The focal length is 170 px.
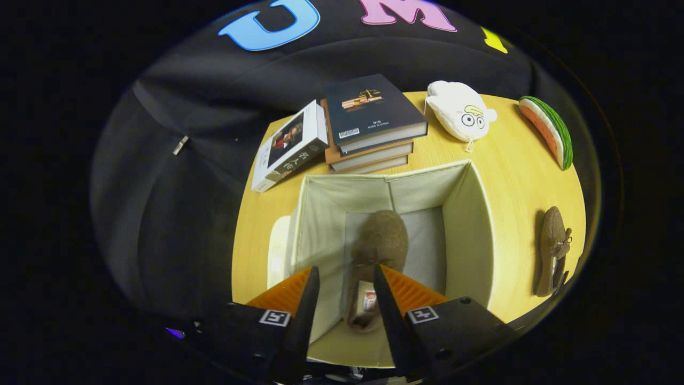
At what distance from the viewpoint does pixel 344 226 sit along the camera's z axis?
0.327 m

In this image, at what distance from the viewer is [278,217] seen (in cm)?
41.6

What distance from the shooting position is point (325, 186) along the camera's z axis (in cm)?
23.2

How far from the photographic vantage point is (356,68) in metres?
0.447

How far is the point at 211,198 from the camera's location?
2.187 feet

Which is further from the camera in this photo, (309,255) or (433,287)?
(433,287)

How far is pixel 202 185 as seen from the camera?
628mm

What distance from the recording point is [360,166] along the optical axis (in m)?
0.349

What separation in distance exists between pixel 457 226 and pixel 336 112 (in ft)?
1.065

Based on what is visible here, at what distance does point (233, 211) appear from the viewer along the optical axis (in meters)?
0.759

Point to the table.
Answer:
[519, 243]

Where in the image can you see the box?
(382, 235)

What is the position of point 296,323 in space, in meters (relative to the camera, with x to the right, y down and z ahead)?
(-0.024, 0.068, 0.061)

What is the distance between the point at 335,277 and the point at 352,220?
12.7 cm

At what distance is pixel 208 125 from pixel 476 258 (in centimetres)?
98.4

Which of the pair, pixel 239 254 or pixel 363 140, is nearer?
pixel 363 140

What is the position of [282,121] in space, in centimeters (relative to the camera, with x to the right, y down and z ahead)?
(-25.3, -35.6, 59.7)

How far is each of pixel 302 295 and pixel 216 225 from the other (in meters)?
0.828

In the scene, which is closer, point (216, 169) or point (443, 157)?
point (443, 157)
